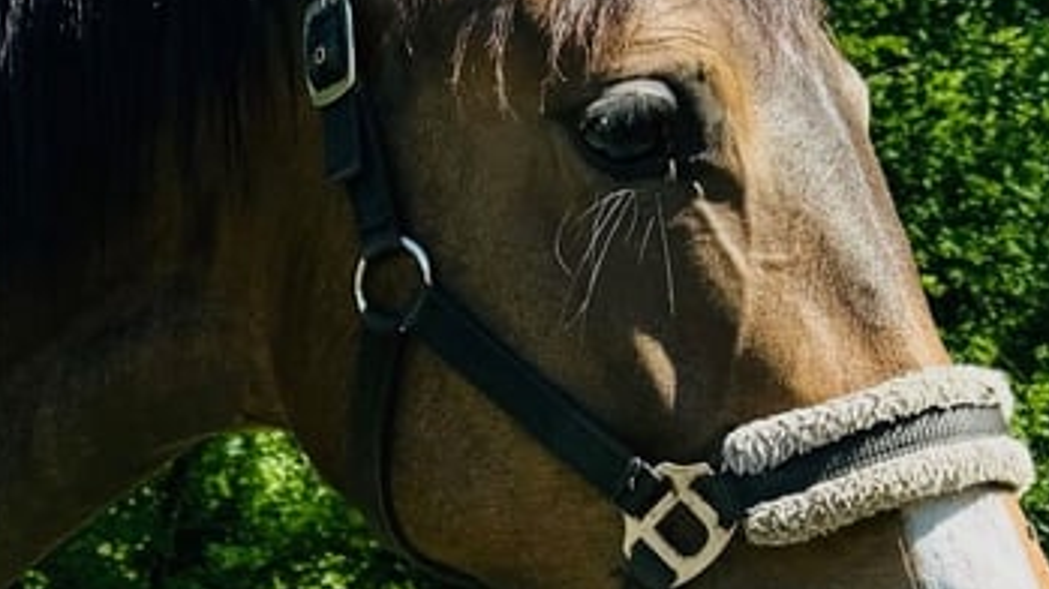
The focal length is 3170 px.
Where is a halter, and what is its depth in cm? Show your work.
Location: (656, 500)
Endpoints: (305, 85), (819, 536)
Size in pixels = sqrt((819 - 305)**2 + (536 - 85)**2) = 684 px
True size ~ 31.5 cm
Distance from the camera = focal length * true size / size in pixels = 3170 * 31.5 / 684 = 146.0 cm
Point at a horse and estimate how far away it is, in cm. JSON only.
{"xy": [542, 235], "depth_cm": 148.2}
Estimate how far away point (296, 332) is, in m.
1.538
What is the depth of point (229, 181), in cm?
154.4
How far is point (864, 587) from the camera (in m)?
1.433
